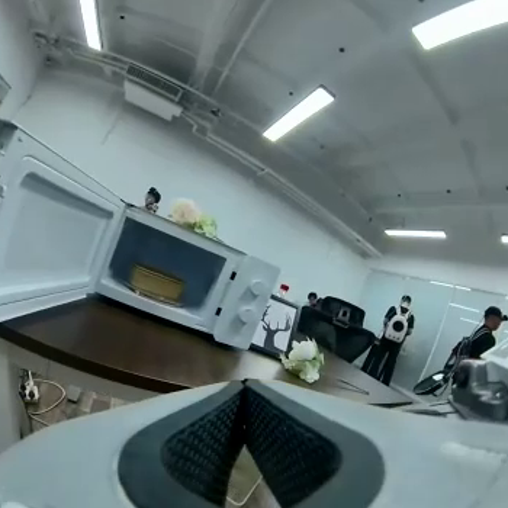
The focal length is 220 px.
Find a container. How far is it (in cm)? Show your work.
Pixel: (156, 286)
Edges: (131, 276), (182, 293)
Apparent span = sqrt((182 - 131)^2 + (293 - 276)^2) = 54 px
True span ≈ 15.1 cm
Distance from the camera = focal length * true span / apparent span = 220 * 15.1 / 54 = 61.5 cm
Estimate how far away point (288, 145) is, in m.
3.811
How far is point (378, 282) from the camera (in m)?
5.047
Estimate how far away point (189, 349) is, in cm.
47.0
